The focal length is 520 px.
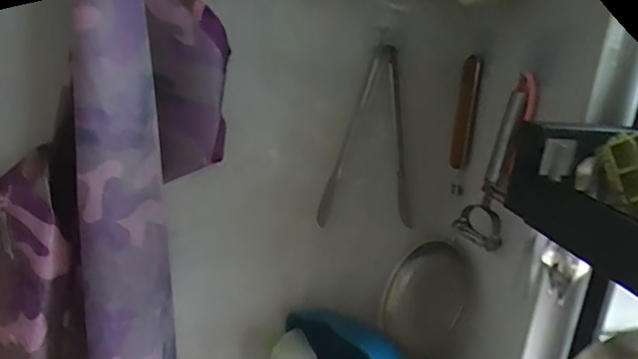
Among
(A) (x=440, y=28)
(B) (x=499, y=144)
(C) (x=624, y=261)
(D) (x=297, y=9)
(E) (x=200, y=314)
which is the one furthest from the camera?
(D) (x=297, y=9)

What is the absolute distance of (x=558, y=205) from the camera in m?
0.487

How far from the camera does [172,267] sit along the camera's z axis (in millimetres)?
639

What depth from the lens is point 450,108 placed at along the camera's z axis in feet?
2.198

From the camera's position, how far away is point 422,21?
24.35 inches

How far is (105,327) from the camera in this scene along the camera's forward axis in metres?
0.553

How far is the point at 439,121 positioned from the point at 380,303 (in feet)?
0.890

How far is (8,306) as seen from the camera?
561 mm

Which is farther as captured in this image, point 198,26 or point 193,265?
point 193,265

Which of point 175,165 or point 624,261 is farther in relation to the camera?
point 175,165

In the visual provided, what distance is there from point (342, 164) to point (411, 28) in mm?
190

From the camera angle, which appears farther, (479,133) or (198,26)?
(479,133)

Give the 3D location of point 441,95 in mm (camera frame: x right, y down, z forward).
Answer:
(155, -106, 663)

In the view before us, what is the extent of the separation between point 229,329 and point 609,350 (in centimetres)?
56.1

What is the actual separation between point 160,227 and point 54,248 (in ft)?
0.356

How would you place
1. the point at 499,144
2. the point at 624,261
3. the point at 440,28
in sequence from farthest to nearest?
the point at 440,28, the point at 499,144, the point at 624,261

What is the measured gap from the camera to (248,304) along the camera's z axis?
2.461 ft

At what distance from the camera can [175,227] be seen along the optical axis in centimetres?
60.5

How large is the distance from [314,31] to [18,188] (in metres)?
0.489

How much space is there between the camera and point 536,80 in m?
0.536

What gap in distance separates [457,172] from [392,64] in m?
0.163

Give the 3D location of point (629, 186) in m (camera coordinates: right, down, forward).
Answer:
(0.253, 0.006, 0.425)

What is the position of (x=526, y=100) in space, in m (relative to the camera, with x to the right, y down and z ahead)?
(0.213, -0.082, 0.537)
